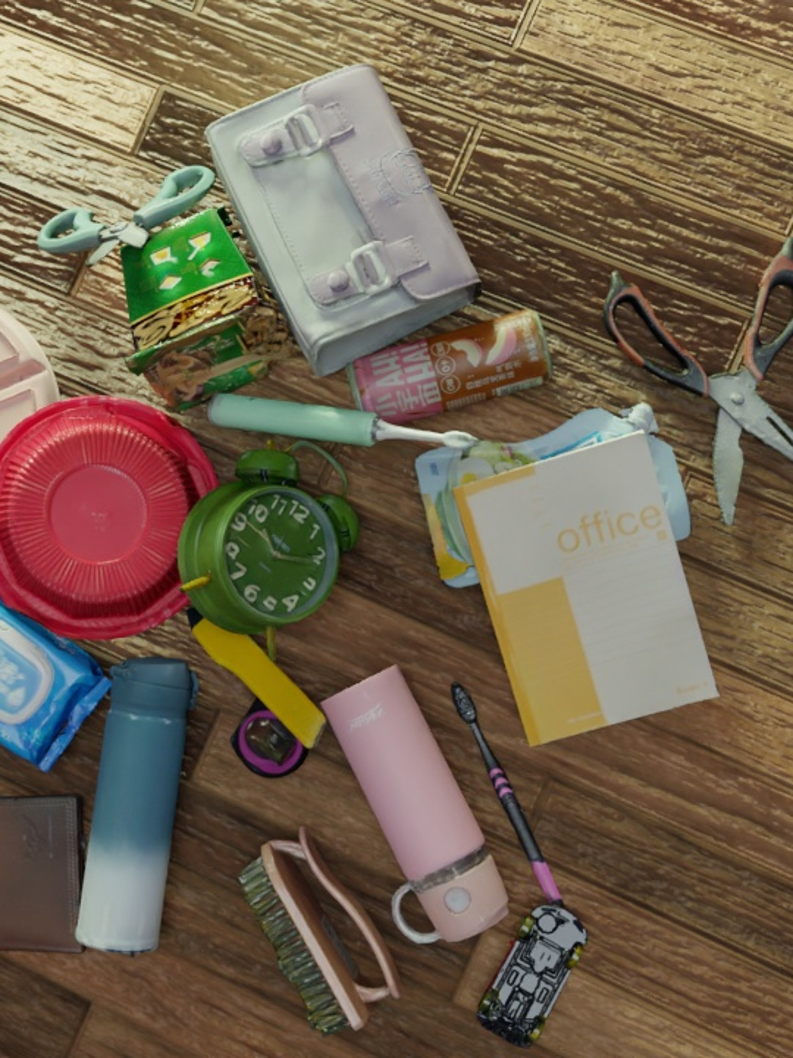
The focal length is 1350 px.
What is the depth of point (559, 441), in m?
0.989
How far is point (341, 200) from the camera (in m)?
0.966
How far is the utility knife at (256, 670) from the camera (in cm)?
102.2
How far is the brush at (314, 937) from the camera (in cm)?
100.1
